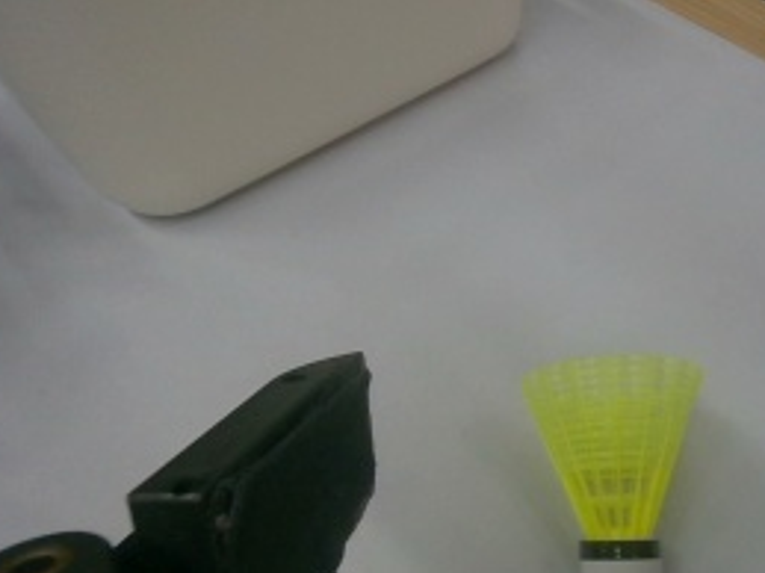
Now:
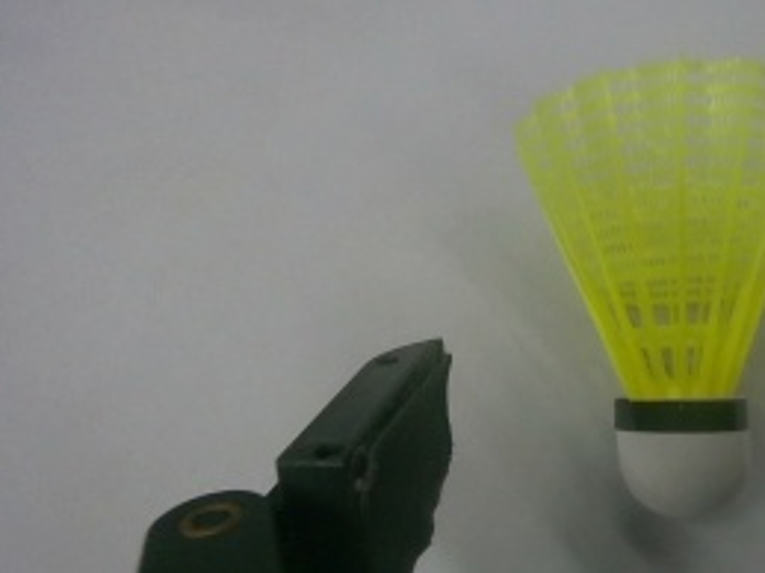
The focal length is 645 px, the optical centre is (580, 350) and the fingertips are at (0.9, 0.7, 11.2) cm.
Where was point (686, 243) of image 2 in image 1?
[621, 447]
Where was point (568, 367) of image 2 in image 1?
[549, 526]
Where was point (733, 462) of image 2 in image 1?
out of view
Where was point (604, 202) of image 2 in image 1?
[575, 424]
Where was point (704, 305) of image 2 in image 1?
[632, 483]
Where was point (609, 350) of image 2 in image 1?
[576, 509]
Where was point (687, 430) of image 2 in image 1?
[624, 559]
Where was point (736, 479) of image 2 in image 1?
out of view
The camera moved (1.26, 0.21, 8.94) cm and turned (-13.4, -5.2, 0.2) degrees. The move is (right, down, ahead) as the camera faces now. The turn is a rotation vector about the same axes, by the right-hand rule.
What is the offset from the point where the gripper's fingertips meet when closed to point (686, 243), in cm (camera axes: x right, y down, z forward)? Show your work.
In image 1: (621, 447)
Lens distortion: small
Without the rotation = (621, 447) rotated by (13.4, 5.2, -0.2) degrees = (680, 295)
Disparity in y = 295 - 243 = 52 px
Pixels from centre = 295 - 350 = -55 px
Depth = (focal length · move down - pixels from centre · move ahead) / disparity = (645 · 0.21 - (-55) · 8.94) / 52 = (135.45 - (-491.7)) / 52 = 627.15 / 52 = 12.1 cm
Right of the camera = (x - centre x) · depth / focal length = (686 - 580) · 12.1 / 645 = 2.0 cm
Down from the camera = (y - centre y) · depth / focal length = (243 - 350) · 12.1 / 645 = -2.0 cm
From the fingertips = (right, down, depth) - fingertips = (2.0, -2.0, 12.1) - (0.9, 0.7, 11.2) = (1.1, -2.7, 0.9) cm
Is that point where the fingertips would close? no
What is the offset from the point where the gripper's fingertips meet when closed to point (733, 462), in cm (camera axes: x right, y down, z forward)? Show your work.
In image 1: out of view, so can't triangulate
Estimated depth ≈ 12.2 cm
Right of the camera = (x - centre x) · depth / focal length = (733 - 580) · 12.2 / 645 = 2.9 cm
Down from the camera = (y - centre y) · depth / focal length = (462 - 350) · 12.2 / 645 = 2.1 cm
From the fingertips = (right, down, depth) - fingertips = (2.9, 2.1, 12.2) - (0.9, 0.7, 11.2) = (2.0, 1.4, 1.0) cm
Is that point where the fingertips would close? maybe
